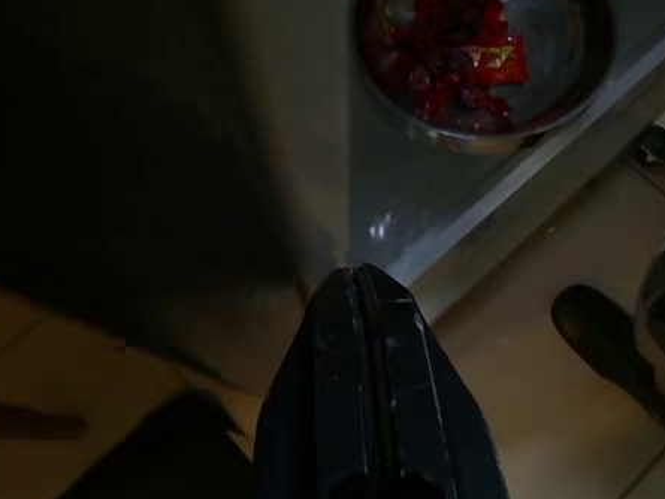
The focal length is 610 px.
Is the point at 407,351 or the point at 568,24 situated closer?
the point at 407,351

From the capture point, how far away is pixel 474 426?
0.07 metres

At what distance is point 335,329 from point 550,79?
1.129ft

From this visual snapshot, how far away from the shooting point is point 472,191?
0.40 m

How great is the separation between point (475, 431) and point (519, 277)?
2.192 feet

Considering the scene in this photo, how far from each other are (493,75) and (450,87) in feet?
0.10

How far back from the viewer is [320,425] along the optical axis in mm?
71

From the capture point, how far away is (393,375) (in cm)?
7.6

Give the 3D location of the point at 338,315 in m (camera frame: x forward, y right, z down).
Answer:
(0.087, 0.001, 0.009)

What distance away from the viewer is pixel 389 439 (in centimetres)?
7.2

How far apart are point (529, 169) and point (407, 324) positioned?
1.154ft

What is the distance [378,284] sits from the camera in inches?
3.76

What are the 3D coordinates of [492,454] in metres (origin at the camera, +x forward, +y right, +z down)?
(0.071, 0.018, 0.024)

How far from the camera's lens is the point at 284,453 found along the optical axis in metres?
0.07

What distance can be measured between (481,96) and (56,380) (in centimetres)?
68.9

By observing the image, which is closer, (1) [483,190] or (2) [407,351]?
(2) [407,351]

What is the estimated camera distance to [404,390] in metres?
0.07

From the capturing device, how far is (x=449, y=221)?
39.0cm

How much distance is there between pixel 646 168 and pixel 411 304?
0.75 meters

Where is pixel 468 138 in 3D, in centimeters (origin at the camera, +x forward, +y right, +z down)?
(33.7, 7.5, -6.2)

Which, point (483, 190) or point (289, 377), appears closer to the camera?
point (289, 377)
